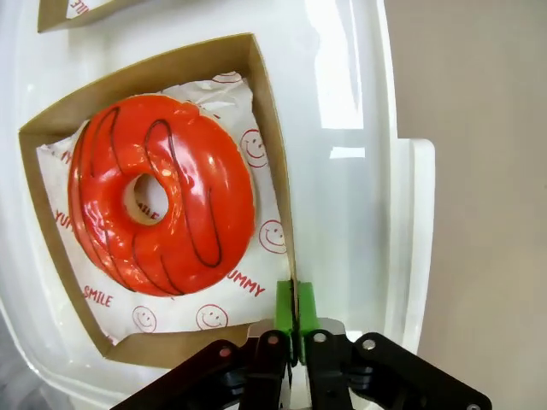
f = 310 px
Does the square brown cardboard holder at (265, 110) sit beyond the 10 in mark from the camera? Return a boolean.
false
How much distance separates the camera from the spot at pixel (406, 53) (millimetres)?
~130 mm
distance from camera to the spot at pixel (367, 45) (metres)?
~0.126 m
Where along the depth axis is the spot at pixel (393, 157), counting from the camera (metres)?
~0.120 m
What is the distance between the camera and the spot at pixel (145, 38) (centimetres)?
~14.0 cm
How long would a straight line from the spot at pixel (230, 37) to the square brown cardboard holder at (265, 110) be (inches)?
~1.4 in
